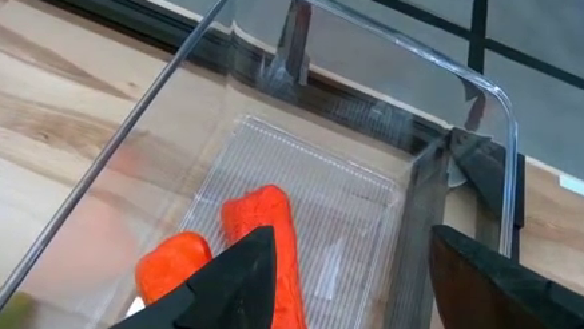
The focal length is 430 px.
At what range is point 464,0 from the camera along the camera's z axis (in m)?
1.860

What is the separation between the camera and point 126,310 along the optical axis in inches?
8.71

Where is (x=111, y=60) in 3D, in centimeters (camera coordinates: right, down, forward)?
(-11.9, -6.8, 29.2)

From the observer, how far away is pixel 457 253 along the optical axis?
8.7 cm

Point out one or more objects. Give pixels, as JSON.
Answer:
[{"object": "clear basket", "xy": [282, 90]}]

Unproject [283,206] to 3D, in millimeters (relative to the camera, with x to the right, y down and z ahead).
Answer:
(-4, 22, 232)

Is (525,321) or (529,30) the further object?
(529,30)

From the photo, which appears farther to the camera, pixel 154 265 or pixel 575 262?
pixel 575 262

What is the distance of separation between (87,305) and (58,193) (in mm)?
65

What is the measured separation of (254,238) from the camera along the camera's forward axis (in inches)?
3.77

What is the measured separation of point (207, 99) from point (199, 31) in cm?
7.3

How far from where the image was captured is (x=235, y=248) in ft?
0.298

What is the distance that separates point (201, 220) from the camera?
25.3cm

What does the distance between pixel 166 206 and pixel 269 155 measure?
72 millimetres

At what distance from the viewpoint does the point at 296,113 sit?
303mm

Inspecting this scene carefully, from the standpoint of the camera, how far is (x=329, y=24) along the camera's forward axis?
229mm

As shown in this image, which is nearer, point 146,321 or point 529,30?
point 146,321
